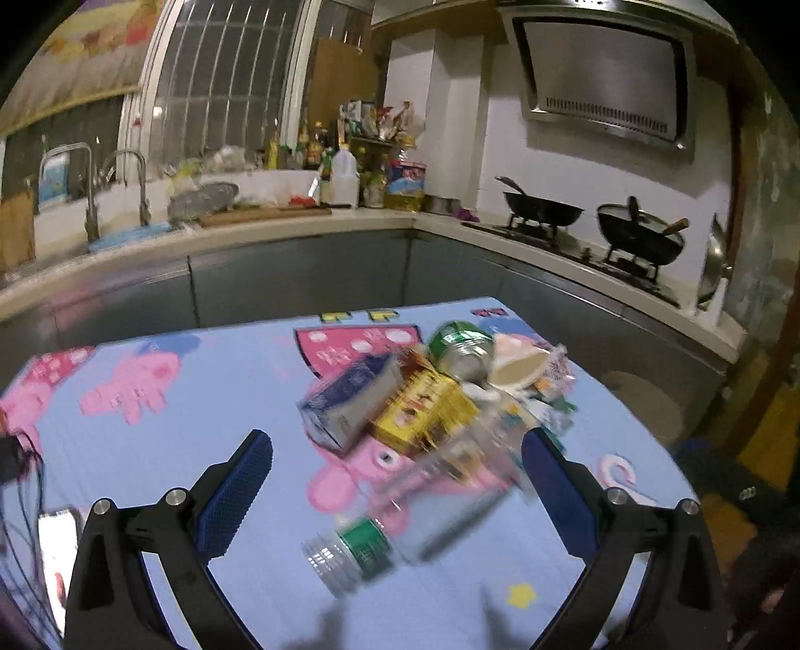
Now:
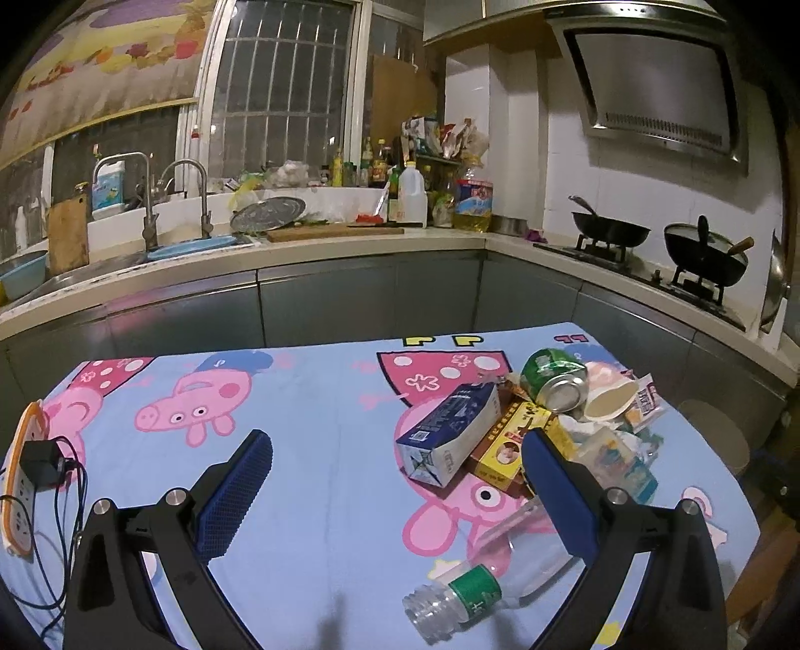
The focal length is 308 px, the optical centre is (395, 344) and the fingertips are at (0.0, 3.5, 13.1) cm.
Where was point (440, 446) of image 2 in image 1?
[334, 411]
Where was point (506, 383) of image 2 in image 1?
[409, 353]
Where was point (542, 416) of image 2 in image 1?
[445, 384]
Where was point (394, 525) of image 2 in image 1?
[299, 485]
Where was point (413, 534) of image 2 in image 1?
[316, 493]
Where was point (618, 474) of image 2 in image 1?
[518, 438]
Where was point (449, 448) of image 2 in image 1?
[344, 412]
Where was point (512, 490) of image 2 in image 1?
[412, 453]
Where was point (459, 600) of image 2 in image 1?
[349, 551]
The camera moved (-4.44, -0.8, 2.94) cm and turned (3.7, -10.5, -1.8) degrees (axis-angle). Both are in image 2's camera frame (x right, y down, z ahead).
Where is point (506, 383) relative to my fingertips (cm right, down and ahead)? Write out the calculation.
Same point in image 1: (409, 353)
Lens distortion: too large to triangulate
Depth by eye ≈ 34.4 cm
Right of the camera ≈ 13.1 cm
Down from the camera ≈ 4.6 cm
From the fingertips = (right, down, depth) - fingertips = (13.1, 4.6, 34.4) - (0.0, 3.5, 13.1) = (13.1, 1.1, 21.3) cm
Would closing now pinch that exact spot? no
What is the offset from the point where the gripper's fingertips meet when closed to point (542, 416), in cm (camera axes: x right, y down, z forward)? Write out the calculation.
Same point in image 1: (445, 384)
Lens distortion: too large to triangulate
Depth by eye ≈ 31.4 cm
Right of the camera ≈ 16.7 cm
Down from the camera ≈ 8.2 cm
From the fingertips = (right, down, depth) - fingertips = (16.7, 8.2, 31.4) - (0.0, 3.5, 13.1) = (16.7, 4.7, 18.3) cm
Would closing now pinch that exact spot? no
